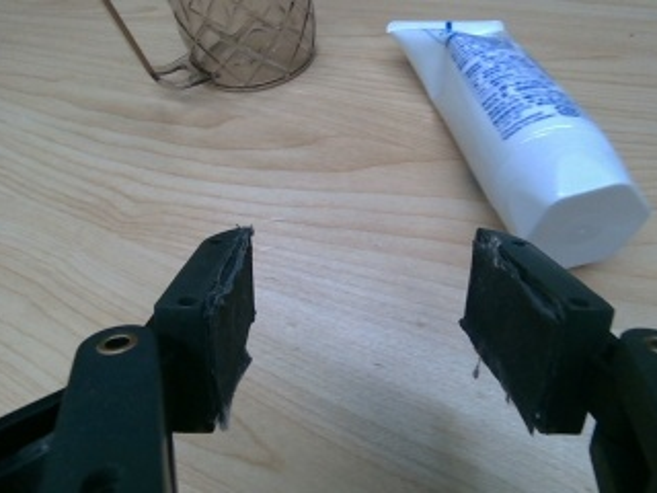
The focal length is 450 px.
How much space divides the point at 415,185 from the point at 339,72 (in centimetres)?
9.4

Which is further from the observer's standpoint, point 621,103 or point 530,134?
point 621,103

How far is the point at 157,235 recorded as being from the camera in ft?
0.60

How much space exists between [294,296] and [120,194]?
3.99 inches

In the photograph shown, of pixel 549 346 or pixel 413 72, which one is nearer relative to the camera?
pixel 549 346

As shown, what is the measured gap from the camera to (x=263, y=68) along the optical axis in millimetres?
227

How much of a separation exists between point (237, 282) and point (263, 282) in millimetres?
78

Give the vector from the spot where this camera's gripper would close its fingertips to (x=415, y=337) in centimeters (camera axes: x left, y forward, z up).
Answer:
(-1.9, 2.9, -2.2)

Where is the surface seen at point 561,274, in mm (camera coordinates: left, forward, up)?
(-40, 77, -5)

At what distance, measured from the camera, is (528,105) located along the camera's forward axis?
143mm

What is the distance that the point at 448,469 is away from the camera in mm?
118

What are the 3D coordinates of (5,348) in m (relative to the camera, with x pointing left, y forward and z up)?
(0.115, 0.157, -0.036)

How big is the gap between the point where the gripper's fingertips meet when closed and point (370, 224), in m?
0.06

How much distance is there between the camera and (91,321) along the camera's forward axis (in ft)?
0.52

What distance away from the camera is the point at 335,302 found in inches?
6.00

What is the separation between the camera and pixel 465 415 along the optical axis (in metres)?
0.12

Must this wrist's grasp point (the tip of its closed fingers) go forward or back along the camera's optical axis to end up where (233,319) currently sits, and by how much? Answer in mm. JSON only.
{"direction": "back", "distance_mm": 31}

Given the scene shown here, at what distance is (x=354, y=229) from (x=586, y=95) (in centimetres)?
12.9

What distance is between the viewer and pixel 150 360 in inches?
2.42

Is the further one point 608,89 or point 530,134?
point 608,89

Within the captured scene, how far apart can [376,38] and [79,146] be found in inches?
6.78

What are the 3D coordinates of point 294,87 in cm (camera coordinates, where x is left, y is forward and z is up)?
(1.8, 23.4, 8.4)

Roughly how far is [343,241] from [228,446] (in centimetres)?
8.0

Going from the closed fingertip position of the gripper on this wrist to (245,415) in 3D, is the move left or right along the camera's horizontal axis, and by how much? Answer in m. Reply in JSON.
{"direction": "left", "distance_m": 0.033}

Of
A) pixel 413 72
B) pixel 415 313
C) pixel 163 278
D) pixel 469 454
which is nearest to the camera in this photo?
pixel 469 454

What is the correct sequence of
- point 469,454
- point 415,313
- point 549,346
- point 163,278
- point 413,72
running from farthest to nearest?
point 413,72, point 163,278, point 415,313, point 469,454, point 549,346

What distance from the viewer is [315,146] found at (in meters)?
0.20
